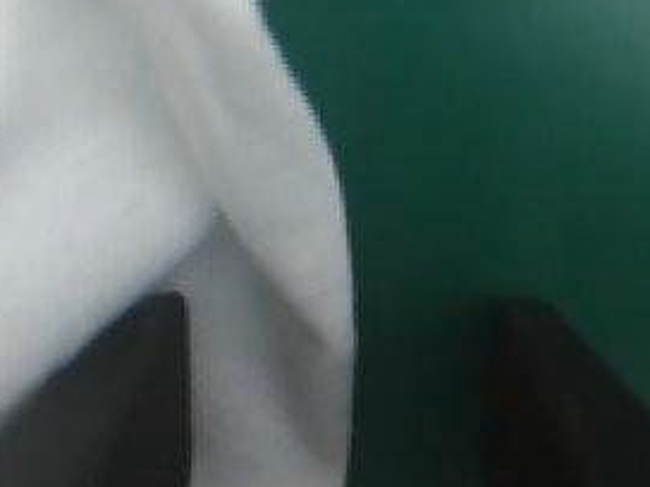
**how far between the point at (168, 41) and the point at (517, 13)
Use centimetres. Digits only.**
3.4

**Where along the depth axis is the point at (517, 13), counting from the camera? Use centimetres. Digits only.**
10.8

**From this vantage point, how far off is the point at (168, 41)? Use centimetres. Digits only.**
9.4

**what depth is the point at (287, 359) at
Use centimetres. Digits only.**
11.5

**Guess how far the point at (223, 440) is from the lens. Use centimetres. Digits only.**
11.9

**Depth reading at the point at (603, 263)? Use centimetres. Digits only.**
11.7

**Quick one: depth of the point at (362, 380)? Use centimetres. Digits only.**
12.4

**How far does the point at (455, 421) lie from the point of view of this shot? Use centimetres. Digits only.**
12.5

